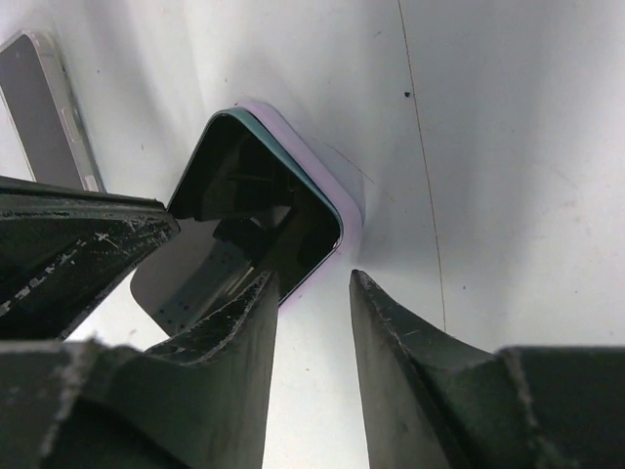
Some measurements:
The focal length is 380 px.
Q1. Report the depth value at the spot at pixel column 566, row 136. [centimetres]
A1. 10.6 centimeters

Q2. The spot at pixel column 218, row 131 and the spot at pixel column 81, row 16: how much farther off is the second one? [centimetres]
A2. 4.9 centimeters

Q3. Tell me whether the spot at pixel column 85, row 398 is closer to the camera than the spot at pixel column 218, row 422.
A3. Yep

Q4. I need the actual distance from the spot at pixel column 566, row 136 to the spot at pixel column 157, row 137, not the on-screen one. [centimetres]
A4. 18.5 centimeters

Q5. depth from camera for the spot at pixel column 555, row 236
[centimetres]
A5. 11.6 centimeters

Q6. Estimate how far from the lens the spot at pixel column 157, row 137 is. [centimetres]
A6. 20.3 centimeters

